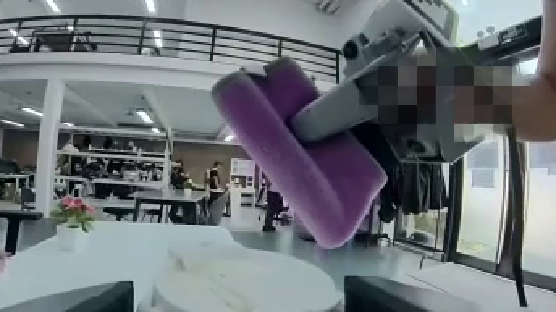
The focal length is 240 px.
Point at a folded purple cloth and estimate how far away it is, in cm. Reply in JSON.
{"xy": [301, 147], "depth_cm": 15.2}
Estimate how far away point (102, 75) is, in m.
3.580
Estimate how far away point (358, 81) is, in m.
0.152
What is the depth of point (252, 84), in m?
0.149
